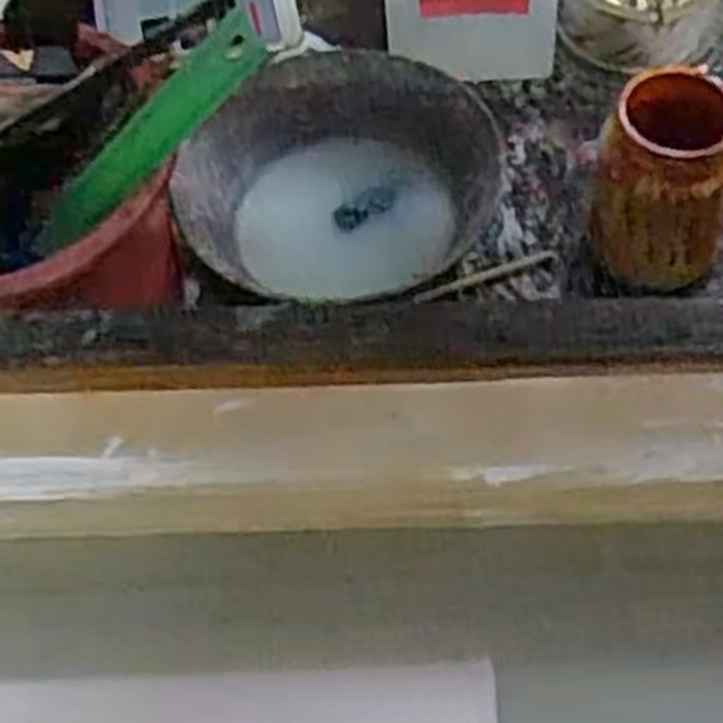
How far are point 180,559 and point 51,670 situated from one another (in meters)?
0.046

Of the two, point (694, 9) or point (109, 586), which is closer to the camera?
point (109, 586)

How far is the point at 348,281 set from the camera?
0.576 metres

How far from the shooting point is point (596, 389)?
318mm

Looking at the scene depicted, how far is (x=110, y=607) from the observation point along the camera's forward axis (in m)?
0.333

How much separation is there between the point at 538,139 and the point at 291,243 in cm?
15.8

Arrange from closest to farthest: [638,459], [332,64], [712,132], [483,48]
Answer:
[638,459] < [712,132] < [332,64] < [483,48]

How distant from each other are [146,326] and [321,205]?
0.206 meters

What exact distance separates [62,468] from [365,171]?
302 mm

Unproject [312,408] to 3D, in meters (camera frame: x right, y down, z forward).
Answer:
(-0.013, 0.013, 0.319)

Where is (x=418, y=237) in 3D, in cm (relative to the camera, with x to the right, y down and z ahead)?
(3.0, -6.4, 57.7)

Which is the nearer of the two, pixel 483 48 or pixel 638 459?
pixel 638 459

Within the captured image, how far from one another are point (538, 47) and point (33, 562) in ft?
1.397

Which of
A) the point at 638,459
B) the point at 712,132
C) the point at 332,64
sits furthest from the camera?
the point at 332,64

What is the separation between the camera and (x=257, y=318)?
15.19 inches

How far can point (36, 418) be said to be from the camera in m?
0.323

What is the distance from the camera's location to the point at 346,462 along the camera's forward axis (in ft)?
1.015

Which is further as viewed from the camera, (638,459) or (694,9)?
(694,9)

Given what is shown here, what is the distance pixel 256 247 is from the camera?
1.861 feet

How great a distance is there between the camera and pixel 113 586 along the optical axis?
13.19 inches

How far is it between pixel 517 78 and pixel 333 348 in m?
0.327

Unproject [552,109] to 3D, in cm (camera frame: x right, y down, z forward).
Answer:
(11.1, -14.6, 63.5)

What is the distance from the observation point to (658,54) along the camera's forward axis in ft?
2.038
